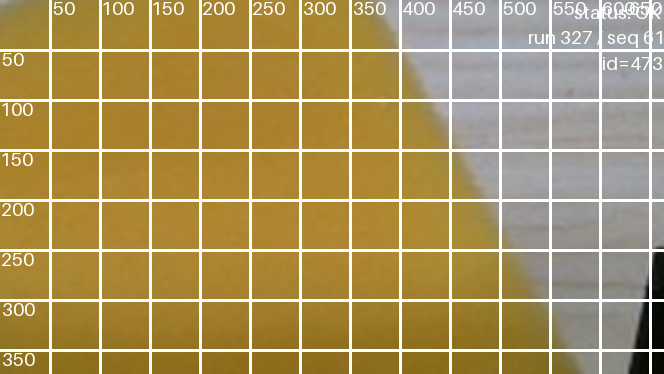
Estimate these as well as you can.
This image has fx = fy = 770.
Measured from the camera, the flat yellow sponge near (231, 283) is 8.7 centimeters away.
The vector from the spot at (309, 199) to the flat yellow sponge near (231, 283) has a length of 1.4 centimeters.
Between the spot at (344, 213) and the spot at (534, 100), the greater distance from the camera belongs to the spot at (534, 100).
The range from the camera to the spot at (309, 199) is 9.1 centimeters.
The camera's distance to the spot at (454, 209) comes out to 9.5 centimeters.
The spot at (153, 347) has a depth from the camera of 8.4 centimeters.
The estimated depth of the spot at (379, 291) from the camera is 9.1 centimeters.
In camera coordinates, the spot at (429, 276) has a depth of 9.2 centimeters.
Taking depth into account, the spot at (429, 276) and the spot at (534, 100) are 6.2 centimeters apart.
